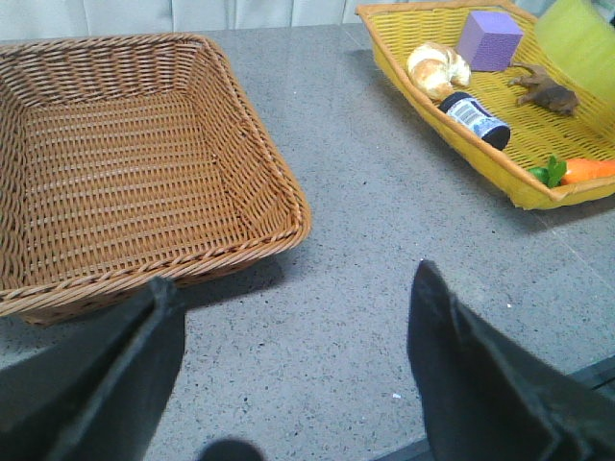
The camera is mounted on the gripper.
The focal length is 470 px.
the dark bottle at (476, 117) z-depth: 0.520 metres
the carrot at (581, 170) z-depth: 0.475 metres
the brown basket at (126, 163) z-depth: 0.453 metres
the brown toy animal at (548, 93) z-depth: 0.627 metres
